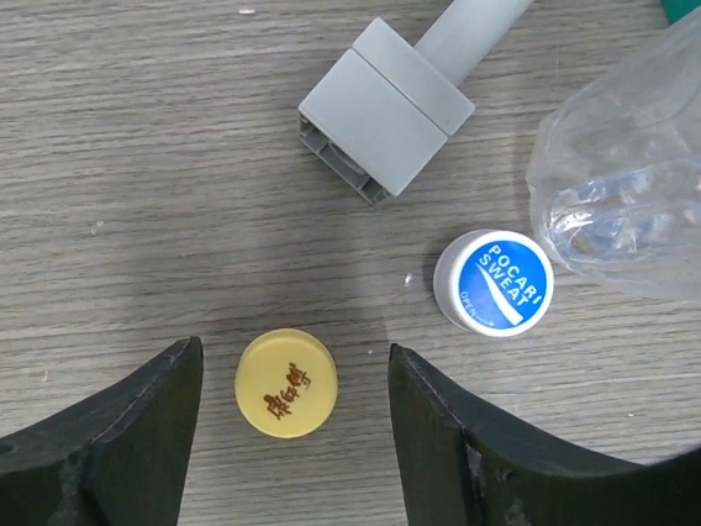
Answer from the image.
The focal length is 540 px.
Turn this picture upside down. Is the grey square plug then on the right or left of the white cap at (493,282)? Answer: right
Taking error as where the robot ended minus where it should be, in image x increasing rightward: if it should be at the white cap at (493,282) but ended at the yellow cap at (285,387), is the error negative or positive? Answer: negative
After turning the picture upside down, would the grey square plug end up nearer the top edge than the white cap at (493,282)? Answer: no
